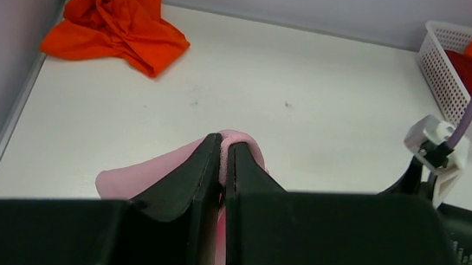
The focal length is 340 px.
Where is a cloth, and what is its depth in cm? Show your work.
Pixel: (115, 22)
Endpoints: (64, 17), (188, 42)
Apparent size = √((188 - 64)² + (42 - 17)²) = 126 px
True size ≈ 24.3 cm
Depth = focal length · true size / apparent size = 340 · 24.3 / 126 = 65.6 cm
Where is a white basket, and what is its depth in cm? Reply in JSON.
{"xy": [446, 36], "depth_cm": 88.9}
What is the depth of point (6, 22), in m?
0.532
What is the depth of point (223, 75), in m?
0.709
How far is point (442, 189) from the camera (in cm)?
30.3
